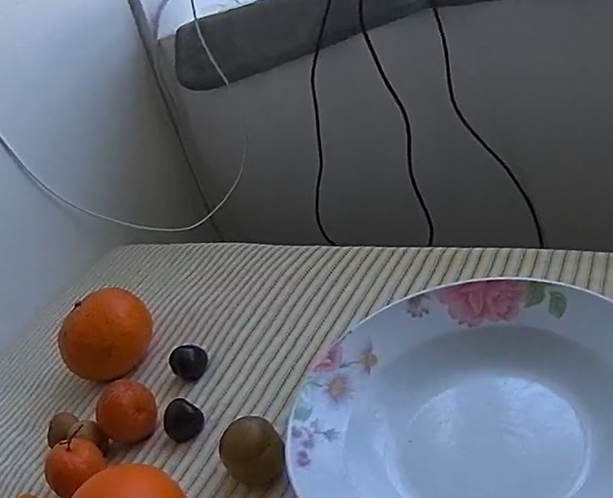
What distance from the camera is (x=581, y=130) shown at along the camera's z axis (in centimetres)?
44.6

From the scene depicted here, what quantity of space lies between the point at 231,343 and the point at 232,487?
0.393 ft

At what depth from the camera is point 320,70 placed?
53.2 centimetres

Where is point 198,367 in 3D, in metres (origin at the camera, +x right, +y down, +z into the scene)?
(-0.069, 0.073, 0.346)

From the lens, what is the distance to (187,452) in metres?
0.296

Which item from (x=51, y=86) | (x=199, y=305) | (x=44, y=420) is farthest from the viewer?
(x=51, y=86)

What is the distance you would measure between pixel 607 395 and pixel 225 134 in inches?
20.39

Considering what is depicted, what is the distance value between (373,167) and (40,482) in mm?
408

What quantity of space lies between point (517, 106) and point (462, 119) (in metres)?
0.051

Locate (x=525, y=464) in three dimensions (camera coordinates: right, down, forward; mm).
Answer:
(93, 90, 213)

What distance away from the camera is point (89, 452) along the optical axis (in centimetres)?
28.3

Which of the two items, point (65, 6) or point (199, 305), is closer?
point (199, 305)

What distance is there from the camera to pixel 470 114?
1.598 ft

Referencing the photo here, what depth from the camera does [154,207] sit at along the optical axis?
66.1 cm

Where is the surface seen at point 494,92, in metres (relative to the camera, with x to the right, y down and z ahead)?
(0.160, -0.144, 0.466)

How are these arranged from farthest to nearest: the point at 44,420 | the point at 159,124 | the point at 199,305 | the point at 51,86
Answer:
the point at 159,124, the point at 51,86, the point at 199,305, the point at 44,420

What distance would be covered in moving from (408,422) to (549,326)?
0.086 meters

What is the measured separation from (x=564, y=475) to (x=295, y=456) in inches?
4.54

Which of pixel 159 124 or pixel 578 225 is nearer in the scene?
pixel 578 225

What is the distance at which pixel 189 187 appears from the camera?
71.3 centimetres

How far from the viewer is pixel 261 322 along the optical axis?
0.375 m

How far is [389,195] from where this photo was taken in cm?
56.2

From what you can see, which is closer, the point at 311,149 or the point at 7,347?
the point at 7,347
